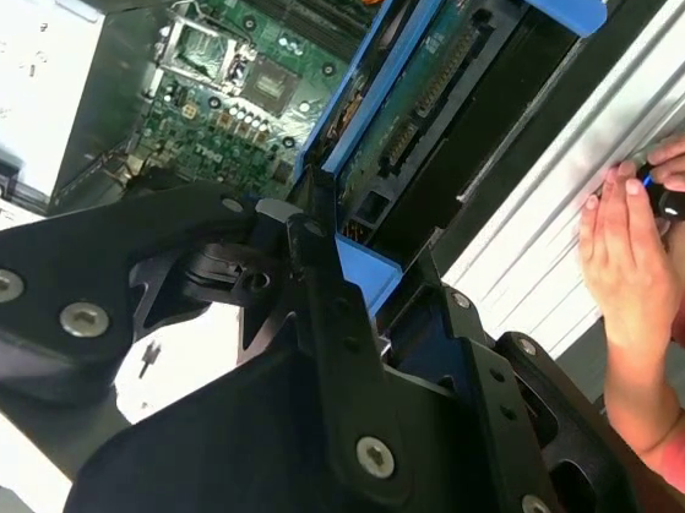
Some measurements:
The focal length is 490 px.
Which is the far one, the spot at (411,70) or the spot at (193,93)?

The spot at (193,93) is further away.

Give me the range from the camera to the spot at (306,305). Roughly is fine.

Roughly 9 cm from the viewpoint.

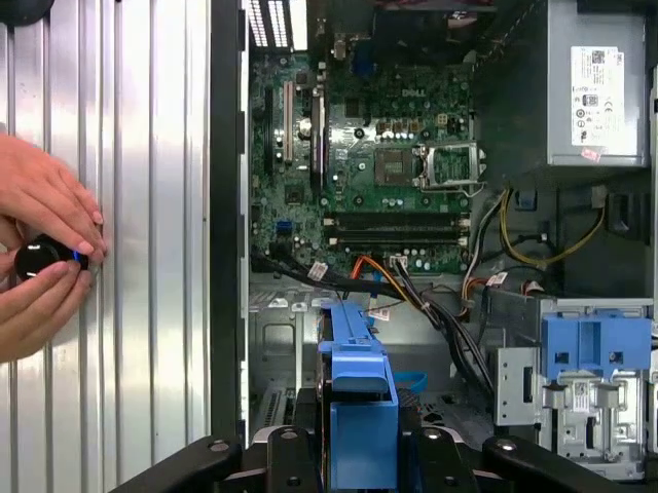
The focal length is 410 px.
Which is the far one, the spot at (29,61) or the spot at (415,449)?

The spot at (29,61) is further away.

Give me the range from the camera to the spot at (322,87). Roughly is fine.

Roughly 45 cm from the viewpoint.

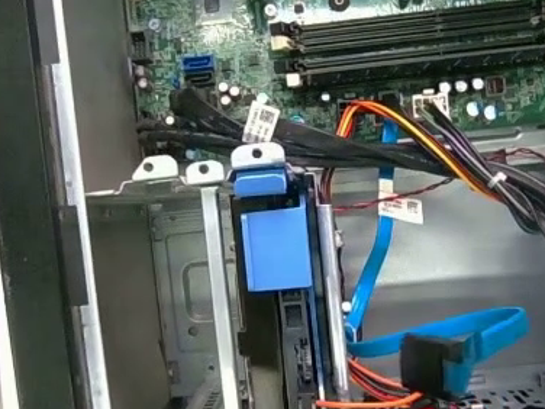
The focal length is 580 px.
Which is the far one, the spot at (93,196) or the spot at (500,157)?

The spot at (500,157) is further away.

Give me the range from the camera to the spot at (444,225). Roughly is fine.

Roughly 34 cm from the viewpoint.

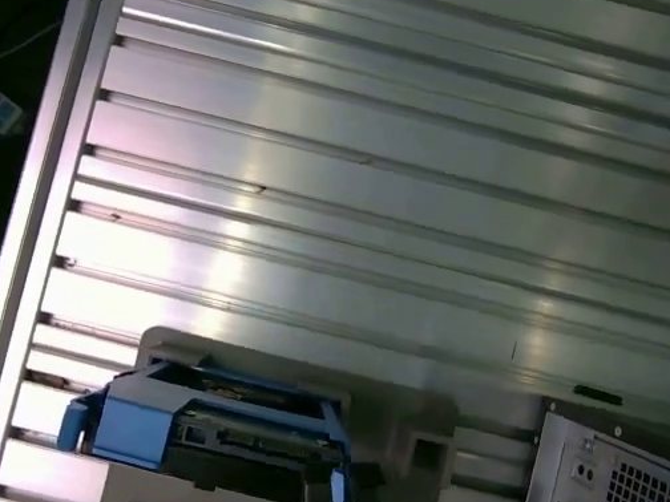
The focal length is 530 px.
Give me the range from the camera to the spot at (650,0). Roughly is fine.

Roughly 40 cm from the viewpoint.

